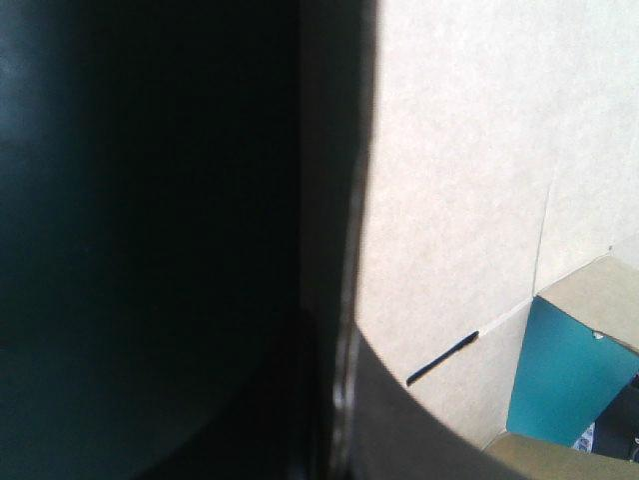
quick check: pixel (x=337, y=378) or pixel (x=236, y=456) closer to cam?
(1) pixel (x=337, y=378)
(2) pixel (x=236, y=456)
(2)
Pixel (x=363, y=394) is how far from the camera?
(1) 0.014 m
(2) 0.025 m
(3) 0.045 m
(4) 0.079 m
(4)
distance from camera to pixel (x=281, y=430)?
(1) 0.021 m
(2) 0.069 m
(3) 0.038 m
(2)
